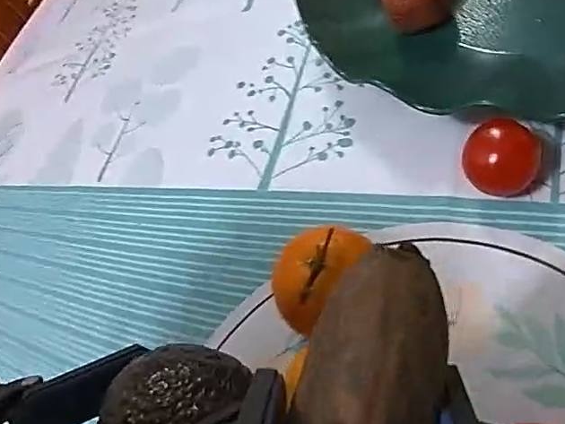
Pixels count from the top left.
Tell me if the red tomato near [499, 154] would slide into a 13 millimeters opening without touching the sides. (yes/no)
No.
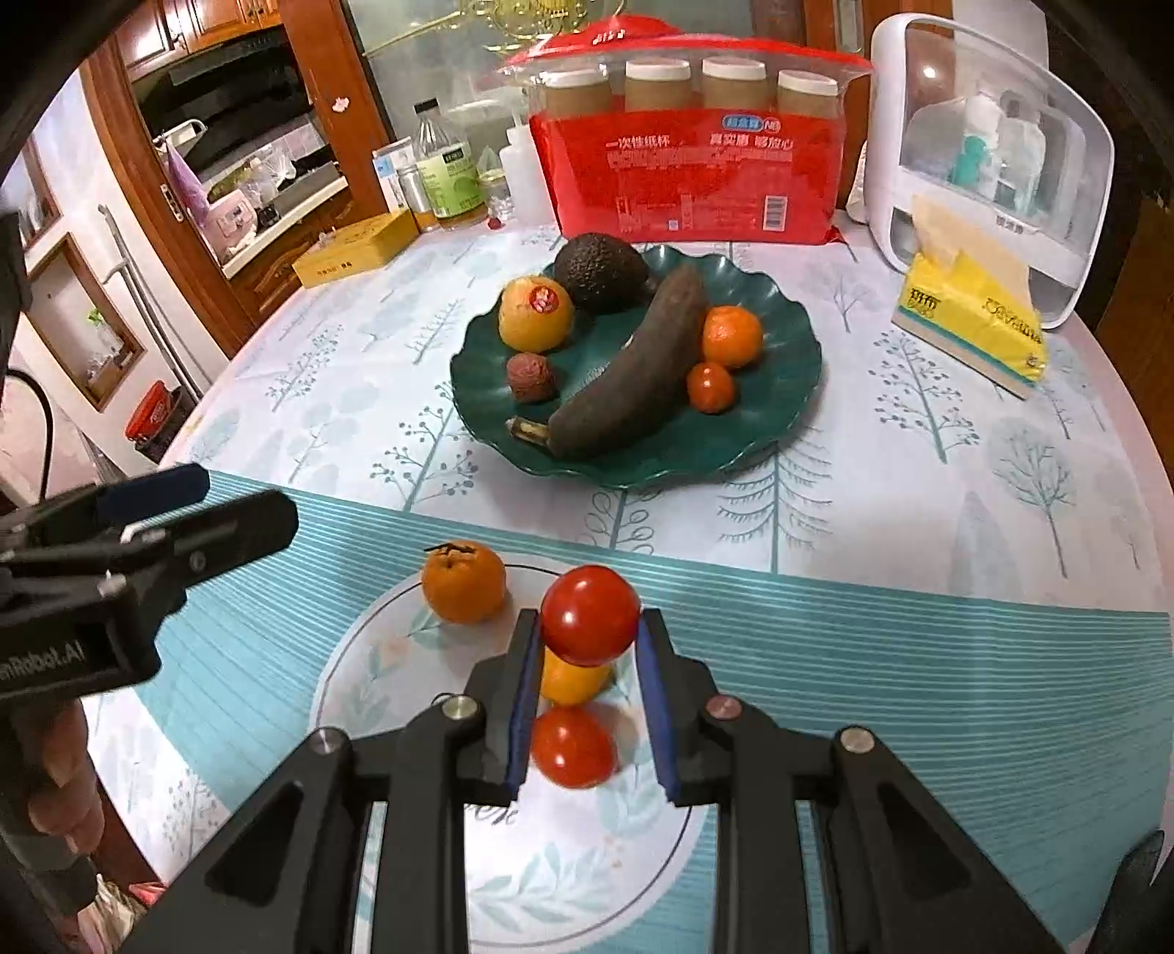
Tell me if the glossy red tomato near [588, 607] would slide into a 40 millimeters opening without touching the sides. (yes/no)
Yes.
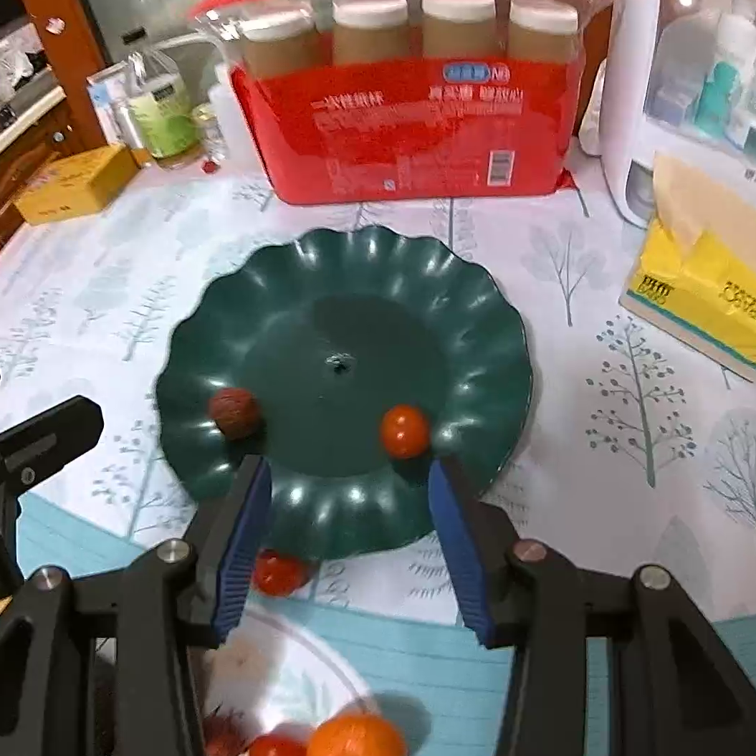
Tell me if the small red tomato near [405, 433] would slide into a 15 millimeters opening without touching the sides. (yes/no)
No.
